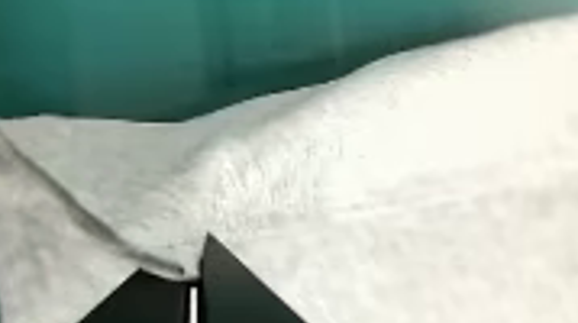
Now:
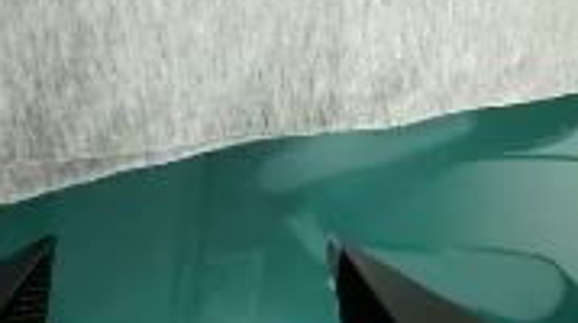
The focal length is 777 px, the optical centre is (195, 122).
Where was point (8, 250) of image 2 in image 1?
out of view
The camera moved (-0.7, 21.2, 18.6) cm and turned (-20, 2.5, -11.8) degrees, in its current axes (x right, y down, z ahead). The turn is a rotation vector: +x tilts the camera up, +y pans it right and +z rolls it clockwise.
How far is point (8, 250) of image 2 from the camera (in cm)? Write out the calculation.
In image 1: out of view, so can't triangulate
Estimated depth ≈ 19.5 cm
